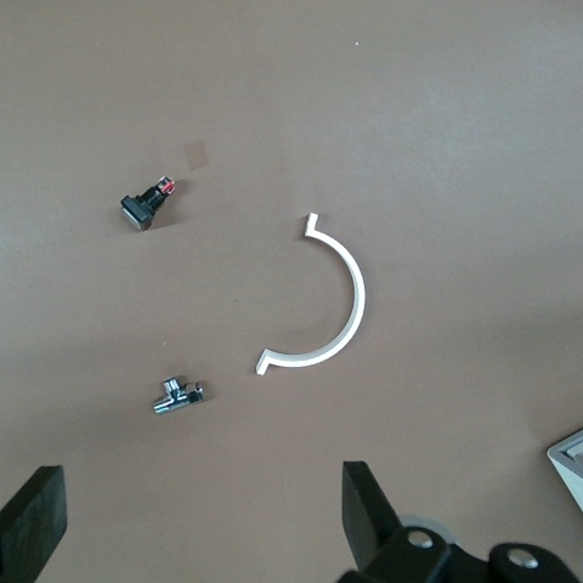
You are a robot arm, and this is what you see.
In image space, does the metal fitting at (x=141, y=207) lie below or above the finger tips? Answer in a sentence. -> In the image, the metal fitting at (x=141, y=207) is above the finger tips.
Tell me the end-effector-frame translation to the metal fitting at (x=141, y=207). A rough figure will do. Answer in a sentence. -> Shift 0.09 meters to the left, 0.13 meters up and 0.35 meters forward.
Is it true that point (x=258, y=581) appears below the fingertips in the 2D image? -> Yes.
